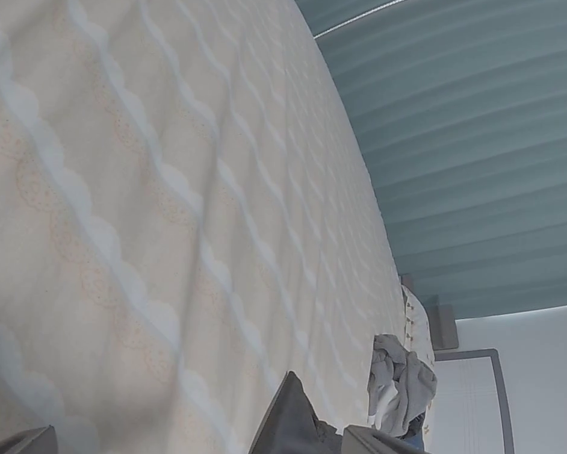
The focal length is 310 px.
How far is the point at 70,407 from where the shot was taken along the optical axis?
0.317ft

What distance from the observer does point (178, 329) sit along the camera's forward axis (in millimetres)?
170

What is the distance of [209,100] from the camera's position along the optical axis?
0.893 ft

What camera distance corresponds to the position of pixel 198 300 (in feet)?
0.64

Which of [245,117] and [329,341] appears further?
[329,341]

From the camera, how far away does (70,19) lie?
151mm

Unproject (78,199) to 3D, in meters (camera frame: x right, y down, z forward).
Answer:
(-0.100, -0.017, 0.133)

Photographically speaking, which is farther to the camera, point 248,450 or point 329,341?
point 329,341

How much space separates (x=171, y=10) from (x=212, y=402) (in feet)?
1.12

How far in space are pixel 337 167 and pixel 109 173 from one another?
60.1cm

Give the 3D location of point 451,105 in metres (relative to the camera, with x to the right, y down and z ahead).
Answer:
(0.783, -0.563, 1.395)

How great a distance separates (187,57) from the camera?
260 mm

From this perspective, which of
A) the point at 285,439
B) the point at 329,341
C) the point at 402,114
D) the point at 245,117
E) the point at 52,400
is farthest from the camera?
the point at 402,114

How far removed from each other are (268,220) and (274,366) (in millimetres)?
143

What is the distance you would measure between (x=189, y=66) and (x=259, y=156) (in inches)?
4.66

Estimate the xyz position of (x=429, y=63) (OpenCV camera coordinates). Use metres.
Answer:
(0.678, -0.734, 1.346)

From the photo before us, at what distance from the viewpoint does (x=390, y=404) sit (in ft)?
1.95

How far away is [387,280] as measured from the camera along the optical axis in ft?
3.57

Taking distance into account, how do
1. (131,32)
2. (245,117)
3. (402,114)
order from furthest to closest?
(402,114) → (245,117) → (131,32)

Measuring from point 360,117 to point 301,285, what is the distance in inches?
53.71

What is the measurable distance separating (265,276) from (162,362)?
0.484ft

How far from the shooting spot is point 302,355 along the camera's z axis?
32.4 centimetres
